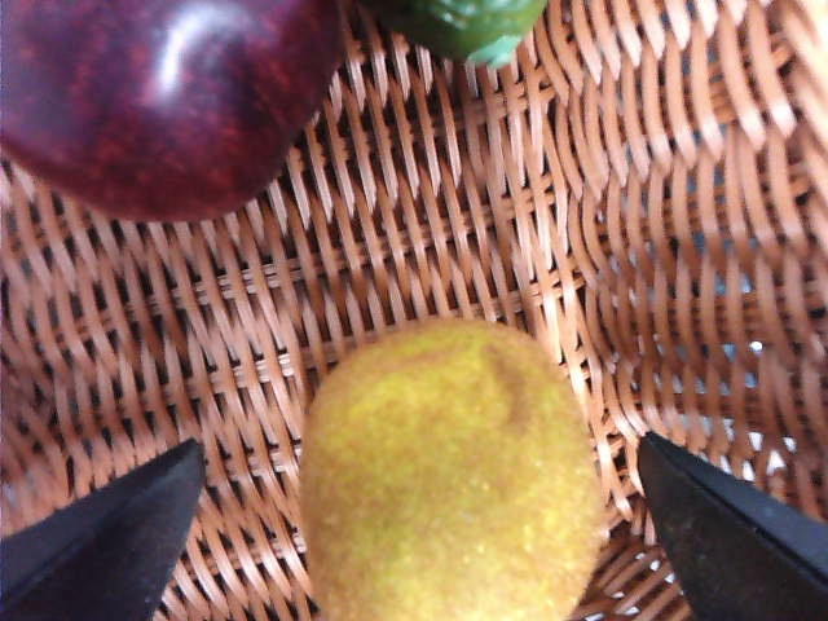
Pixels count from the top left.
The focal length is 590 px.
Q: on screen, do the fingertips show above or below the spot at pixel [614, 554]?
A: In the shot, the fingertips are above the spot at pixel [614, 554].
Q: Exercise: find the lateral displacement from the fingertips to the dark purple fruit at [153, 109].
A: Something like 3.9 centimetres to the left.
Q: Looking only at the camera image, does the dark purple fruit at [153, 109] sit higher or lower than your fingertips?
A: The dark purple fruit at [153, 109] is higher in the camera image.
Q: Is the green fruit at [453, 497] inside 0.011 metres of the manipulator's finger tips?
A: no
